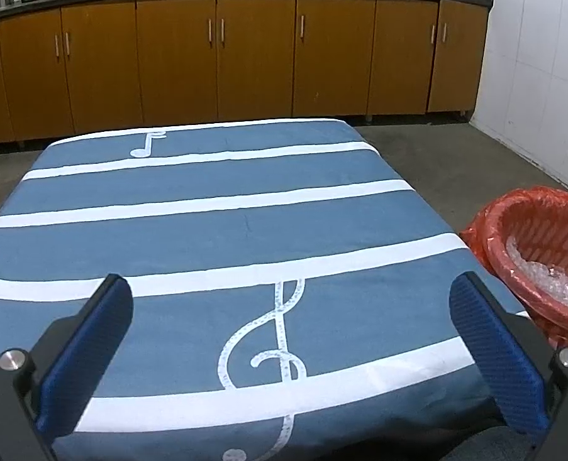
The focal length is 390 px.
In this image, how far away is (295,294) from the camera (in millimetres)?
337

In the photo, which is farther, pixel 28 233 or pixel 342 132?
pixel 342 132

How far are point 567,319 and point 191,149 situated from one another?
55.3 centimetres

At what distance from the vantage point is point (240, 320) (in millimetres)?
310

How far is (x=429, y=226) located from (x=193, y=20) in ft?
5.210

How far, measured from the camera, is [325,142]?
620 millimetres

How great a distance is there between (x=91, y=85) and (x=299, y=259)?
5.609 feet

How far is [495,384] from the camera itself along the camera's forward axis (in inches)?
3.24

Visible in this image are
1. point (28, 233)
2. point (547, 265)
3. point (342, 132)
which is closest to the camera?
point (28, 233)

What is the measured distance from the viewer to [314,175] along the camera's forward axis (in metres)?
0.523

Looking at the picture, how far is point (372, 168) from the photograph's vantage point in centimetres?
54.3

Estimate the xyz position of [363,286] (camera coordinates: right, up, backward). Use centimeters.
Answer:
(7.2, -5.2, -34.4)

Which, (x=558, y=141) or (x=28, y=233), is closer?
(x=28, y=233)

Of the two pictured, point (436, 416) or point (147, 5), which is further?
point (147, 5)

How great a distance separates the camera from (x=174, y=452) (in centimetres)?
21.7

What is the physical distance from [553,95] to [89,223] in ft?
6.515

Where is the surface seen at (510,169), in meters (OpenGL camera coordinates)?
(1.132, 0.272, -1.682)

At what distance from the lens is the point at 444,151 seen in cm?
182.7

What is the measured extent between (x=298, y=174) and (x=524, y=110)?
182.3 centimetres

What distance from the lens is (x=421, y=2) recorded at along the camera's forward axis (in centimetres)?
168.1

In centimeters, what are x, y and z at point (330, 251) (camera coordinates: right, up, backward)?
(4.6, -2.1, -38.7)

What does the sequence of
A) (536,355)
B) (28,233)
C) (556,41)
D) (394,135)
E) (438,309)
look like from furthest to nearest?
(394,135) > (556,41) > (28,233) > (438,309) > (536,355)

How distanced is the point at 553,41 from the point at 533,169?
0.674 metres
